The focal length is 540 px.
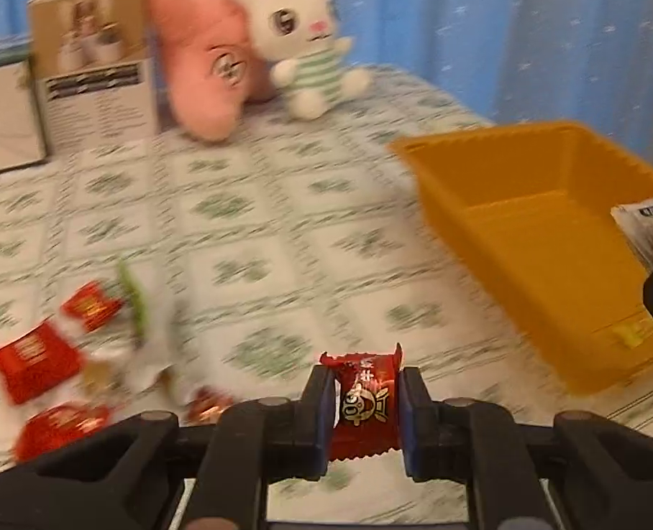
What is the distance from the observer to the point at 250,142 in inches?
22.05

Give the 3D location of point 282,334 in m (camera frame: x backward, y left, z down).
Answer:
(-0.339, 0.028, 0.044)

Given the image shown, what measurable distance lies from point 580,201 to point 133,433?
473 millimetres

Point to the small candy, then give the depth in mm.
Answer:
(367,409), 137 mm

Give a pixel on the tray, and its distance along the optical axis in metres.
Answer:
(534, 240), 0.421 metres

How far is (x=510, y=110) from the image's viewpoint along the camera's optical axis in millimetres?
925

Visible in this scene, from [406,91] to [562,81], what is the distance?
361mm

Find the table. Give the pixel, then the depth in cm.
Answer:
[267, 224], 43.4 cm

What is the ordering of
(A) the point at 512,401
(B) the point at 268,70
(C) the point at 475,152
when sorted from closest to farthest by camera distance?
1. (A) the point at 512,401
2. (C) the point at 475,152
3. (B) the point at 268,70

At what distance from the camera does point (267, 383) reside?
30.7cm

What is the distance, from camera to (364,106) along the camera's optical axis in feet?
2.132

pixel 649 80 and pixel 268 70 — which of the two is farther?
pixel 649 80

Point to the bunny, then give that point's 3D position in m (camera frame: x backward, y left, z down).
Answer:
(310, 45), at (-0.564, 0.021, -0.244)

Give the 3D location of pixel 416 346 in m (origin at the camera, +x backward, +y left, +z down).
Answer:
(-0.330, -0.055, 0.051)

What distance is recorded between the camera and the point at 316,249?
1.346ft

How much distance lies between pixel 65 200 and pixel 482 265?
1.243 ft

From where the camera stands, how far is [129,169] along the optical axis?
514mm

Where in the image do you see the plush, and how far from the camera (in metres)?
[207,59], 0.560 metres

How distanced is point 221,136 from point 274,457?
49.4 centimetres

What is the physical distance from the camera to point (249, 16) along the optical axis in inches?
21.77

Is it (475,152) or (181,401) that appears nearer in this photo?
(181,401)

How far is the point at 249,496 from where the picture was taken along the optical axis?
7.0 cm

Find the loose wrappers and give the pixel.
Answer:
(34, 368)
